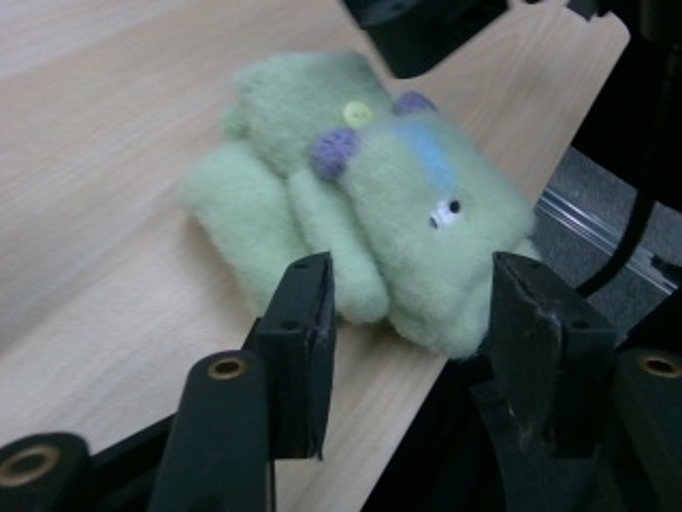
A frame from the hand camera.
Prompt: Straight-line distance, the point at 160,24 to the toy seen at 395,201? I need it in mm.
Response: About 155 mm.

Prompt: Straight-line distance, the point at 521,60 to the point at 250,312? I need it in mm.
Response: About 235 mm.

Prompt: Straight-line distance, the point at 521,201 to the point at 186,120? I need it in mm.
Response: About 133 mm.

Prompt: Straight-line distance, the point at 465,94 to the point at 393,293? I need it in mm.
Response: About 155 mm.

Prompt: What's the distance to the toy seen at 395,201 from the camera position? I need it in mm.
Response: It's 134 mm away.

